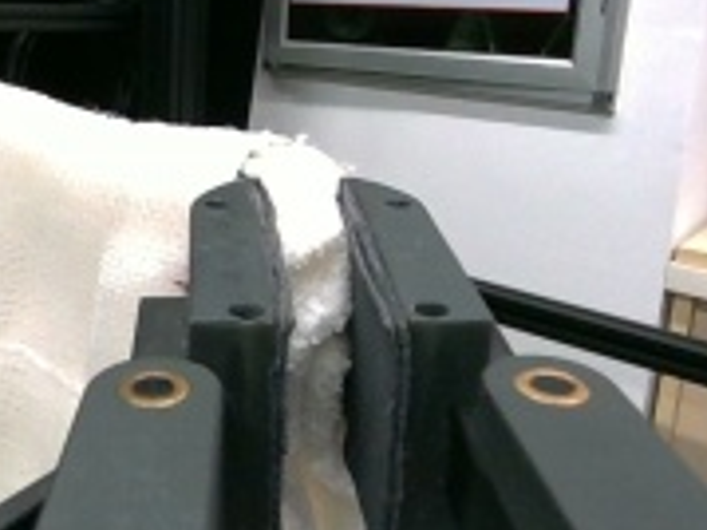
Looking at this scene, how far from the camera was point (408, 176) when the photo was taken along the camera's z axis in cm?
145.3

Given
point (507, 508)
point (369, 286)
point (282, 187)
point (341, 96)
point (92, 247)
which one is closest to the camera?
point (507, 508)

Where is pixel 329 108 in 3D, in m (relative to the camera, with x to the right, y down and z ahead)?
(-0.045, -0.276, 1.510)

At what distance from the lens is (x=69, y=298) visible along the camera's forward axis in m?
0.16

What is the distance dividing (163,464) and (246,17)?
4.758ft

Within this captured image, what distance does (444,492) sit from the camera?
0.09 meters

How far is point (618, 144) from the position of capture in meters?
1.27

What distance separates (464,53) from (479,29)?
42 millimetres

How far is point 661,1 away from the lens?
1.20 meters

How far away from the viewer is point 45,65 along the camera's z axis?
1291mm

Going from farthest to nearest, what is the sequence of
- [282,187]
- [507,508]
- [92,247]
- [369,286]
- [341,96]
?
1. [341,96]
2. [92,247]
3. [282,187]
4. [369,286]
5. [507,508]

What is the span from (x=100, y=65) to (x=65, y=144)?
131.2 centimetres

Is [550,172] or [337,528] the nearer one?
[337,528]

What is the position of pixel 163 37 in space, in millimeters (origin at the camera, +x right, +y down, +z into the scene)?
(-294, -352, 1284)

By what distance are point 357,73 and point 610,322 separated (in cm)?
64.9

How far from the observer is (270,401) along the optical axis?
0.263 feet

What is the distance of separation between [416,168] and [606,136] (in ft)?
1.00

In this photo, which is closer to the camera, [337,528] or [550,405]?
[550,405]

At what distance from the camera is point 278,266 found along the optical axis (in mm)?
92

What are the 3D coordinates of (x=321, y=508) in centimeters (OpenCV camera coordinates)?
(-0.4, 2.7, 10.0)

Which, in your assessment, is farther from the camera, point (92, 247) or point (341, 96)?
point (341, 96)

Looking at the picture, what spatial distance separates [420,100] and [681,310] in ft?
1.62

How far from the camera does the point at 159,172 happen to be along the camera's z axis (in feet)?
0.47
